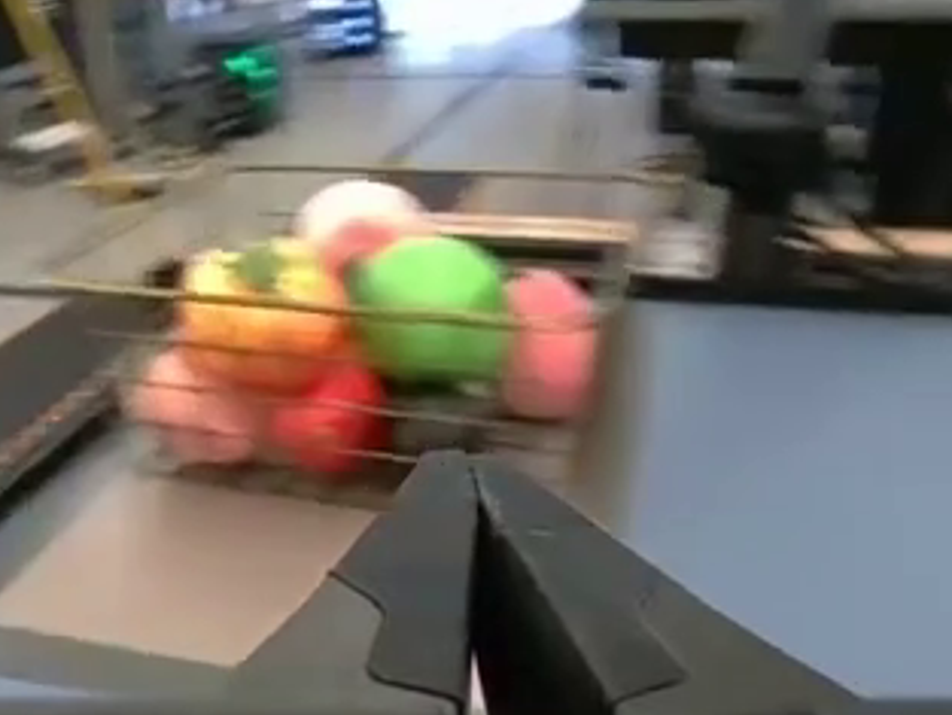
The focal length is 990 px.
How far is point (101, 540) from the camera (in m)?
0.49
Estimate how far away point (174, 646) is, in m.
0.42
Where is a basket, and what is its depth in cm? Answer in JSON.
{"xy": [561, 223], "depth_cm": 84.0}
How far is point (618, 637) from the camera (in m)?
0.07
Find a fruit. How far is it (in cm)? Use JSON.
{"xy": [263, 348], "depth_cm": 47.5}
